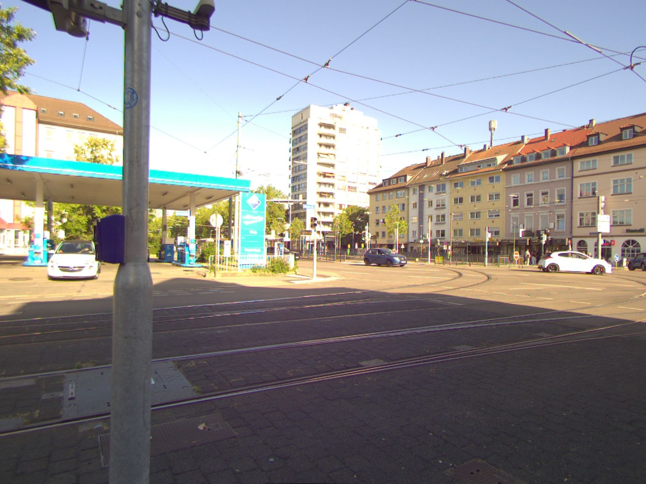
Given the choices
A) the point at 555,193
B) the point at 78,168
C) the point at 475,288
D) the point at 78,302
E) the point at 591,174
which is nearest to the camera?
the point at 78,302

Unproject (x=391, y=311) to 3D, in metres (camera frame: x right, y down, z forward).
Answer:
(1.40, 1.38, 8.23)

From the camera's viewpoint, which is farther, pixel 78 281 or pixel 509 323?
pixel 78 281

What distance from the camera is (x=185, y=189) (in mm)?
25189

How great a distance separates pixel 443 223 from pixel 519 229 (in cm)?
1485

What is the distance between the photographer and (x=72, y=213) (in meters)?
40.7

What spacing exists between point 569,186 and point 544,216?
5060mm

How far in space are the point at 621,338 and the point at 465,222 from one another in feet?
221

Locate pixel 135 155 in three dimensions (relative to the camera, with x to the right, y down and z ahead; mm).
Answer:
(-818, -363, 1700)

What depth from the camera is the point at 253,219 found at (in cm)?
1980

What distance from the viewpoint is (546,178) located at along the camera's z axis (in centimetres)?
5911

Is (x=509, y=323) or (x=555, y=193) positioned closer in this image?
(x=509, y=323)

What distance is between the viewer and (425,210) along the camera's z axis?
78.4 m

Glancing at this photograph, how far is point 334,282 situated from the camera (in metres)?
15.6

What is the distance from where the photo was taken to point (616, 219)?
2051 inches

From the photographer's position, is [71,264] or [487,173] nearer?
[71,264]

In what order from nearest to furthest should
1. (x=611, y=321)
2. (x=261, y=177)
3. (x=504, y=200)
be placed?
(x=611, y=321) < (x=261, y=177) < (x=504, y=200)

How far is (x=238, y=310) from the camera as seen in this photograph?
8.17m

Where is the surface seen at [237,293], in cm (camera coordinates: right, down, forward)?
(-247, 143, 1129)

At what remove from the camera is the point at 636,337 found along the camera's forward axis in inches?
255

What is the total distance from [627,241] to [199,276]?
5502cm

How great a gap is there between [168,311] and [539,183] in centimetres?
6351

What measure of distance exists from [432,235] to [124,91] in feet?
256
